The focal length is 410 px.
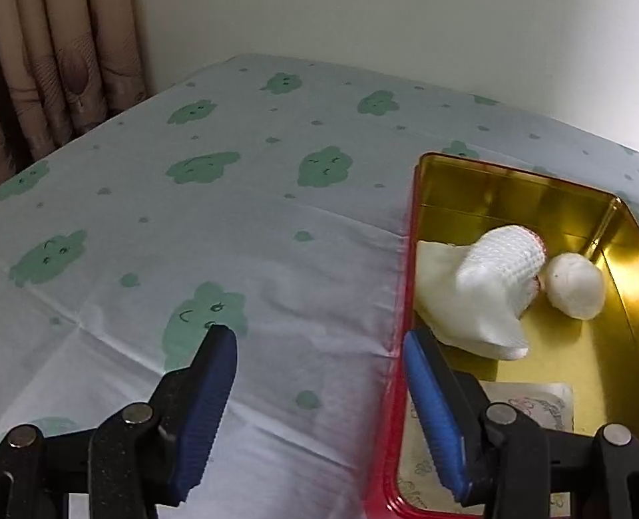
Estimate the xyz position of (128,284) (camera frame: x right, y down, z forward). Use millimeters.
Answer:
(-118, 17, 234)

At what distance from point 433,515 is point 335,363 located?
0.339 ft

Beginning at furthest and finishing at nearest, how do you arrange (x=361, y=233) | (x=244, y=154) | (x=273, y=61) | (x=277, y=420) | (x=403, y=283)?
(x=273, y=61)
(x=244, y=154)
(x=361, y=233)
(x=403, y=283)
(x=277, y=420)

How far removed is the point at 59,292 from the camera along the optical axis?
0.221 m

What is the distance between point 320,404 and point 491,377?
0.321ft

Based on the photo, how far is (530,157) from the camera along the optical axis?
383mm

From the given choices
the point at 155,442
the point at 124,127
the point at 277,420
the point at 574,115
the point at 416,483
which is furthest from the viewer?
the point at 574,115

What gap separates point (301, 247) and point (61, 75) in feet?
1.993

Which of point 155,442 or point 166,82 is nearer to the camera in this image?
point 155,442

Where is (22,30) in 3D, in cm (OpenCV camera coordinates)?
(-48.0, -35.4, 44.9)

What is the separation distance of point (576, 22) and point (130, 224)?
0.516m

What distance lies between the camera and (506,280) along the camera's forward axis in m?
0.201

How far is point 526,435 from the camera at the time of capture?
2.71 inches

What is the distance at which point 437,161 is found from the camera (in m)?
0.277

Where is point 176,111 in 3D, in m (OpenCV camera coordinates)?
(-0.162, -0.163, 0.417)

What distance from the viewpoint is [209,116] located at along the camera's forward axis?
41.1 centimetres

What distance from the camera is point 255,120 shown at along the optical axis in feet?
1.338

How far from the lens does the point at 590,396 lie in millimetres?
196

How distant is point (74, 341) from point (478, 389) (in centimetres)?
20.6

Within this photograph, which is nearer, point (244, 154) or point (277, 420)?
point (277, 420)

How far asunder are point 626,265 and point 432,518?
0.798ft

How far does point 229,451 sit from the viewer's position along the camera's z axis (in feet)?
0.550

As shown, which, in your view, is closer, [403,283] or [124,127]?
[403,283]
